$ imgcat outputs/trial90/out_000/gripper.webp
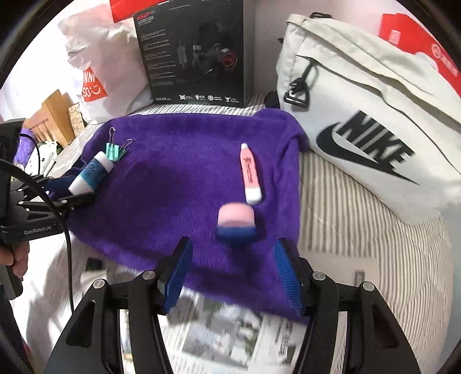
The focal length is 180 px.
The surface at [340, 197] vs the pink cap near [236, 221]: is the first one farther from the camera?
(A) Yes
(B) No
(A) Yes
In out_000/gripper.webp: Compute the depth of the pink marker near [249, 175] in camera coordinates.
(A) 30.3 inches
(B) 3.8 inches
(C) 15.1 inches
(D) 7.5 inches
(D) 7.5 inches
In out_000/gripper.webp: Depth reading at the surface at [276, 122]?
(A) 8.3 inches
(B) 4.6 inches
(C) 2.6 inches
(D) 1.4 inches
(A) 8.3 inches
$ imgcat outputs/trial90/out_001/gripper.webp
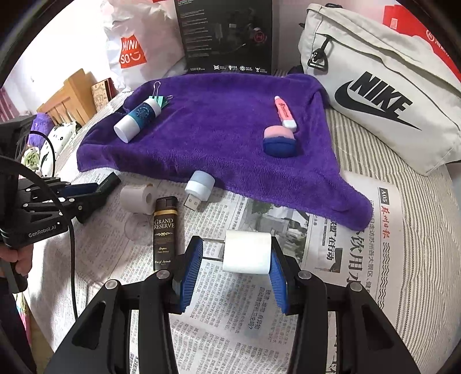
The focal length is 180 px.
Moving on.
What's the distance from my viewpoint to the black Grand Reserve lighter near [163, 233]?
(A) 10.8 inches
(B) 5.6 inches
(B) 5.6 inches
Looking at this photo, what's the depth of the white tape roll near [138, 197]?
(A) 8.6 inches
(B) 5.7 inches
(B) 5.7 inches
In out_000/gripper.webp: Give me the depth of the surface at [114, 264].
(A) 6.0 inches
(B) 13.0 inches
(A) 6.0 inches
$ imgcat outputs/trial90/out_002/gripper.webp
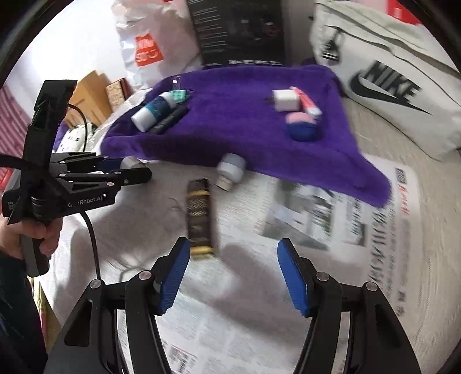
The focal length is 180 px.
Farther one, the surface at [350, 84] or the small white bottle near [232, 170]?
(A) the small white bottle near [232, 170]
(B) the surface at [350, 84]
(B) the surface at [350, 84]
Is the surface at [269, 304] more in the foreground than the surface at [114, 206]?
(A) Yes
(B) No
(A) Yes
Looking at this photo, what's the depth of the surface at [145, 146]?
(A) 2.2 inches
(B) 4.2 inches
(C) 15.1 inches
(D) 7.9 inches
(D) 7.9 inches
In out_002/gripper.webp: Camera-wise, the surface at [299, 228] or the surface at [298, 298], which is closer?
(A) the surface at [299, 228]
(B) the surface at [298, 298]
(B) the surface at [298, 298]
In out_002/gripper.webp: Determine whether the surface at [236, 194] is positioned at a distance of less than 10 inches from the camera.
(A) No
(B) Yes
(B) Yes
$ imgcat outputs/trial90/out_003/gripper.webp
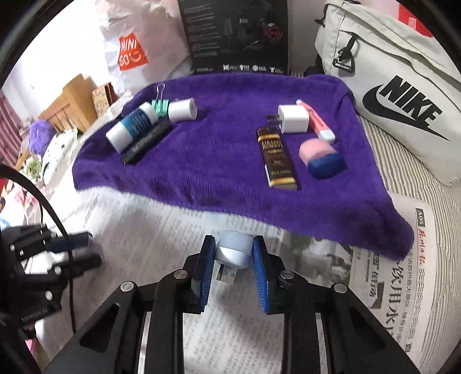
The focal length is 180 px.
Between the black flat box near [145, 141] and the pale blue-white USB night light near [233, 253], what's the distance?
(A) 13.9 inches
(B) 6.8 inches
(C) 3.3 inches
(B) 6.8 inches
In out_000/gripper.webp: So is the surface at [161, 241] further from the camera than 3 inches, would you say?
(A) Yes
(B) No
(A) Yes
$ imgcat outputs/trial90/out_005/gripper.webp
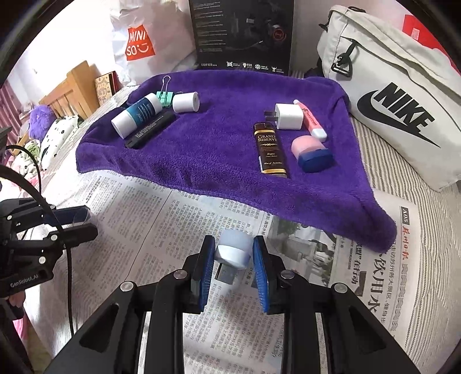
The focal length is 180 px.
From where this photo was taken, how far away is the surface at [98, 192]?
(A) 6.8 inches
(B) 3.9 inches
(A) 6.8 inches
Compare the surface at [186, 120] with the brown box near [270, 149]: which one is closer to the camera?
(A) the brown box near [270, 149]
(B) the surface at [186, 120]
(A) the brown box near [270, 149]
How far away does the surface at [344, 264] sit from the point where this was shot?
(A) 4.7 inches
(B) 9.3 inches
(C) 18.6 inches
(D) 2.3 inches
(A) 4.7 inches
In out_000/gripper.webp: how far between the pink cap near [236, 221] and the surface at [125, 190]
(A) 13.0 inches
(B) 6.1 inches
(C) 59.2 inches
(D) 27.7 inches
(B) 6.1 inches
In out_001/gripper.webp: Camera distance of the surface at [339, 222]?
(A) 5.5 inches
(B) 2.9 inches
(A) 5.5 inches
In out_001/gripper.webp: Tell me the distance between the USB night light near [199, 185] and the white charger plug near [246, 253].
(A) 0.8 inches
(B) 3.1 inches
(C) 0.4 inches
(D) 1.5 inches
(B) 3.1 inches
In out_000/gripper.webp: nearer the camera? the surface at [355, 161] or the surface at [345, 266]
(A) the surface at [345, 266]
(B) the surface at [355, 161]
(A) the surface at [345, 266]
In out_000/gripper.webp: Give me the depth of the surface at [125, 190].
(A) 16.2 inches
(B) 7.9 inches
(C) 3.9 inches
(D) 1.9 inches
(B) 7.9 inches
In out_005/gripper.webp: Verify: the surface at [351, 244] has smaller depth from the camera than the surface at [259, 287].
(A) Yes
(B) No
(B) No
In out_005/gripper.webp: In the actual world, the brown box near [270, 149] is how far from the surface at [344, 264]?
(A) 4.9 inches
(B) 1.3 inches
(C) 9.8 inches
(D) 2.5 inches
(A) 4.9 inches
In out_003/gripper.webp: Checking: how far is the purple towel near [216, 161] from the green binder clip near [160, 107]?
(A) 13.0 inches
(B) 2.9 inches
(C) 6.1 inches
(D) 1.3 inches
(C) 6.1 inches
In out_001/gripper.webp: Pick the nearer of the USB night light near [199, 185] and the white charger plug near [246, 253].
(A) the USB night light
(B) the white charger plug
(B) the white charger plug
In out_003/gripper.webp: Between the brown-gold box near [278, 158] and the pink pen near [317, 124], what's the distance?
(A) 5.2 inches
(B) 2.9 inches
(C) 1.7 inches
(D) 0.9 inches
(B) 2.9 inches
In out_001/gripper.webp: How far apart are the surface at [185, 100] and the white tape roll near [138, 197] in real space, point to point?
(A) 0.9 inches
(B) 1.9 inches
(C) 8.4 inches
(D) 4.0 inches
(C) 8.4 inches
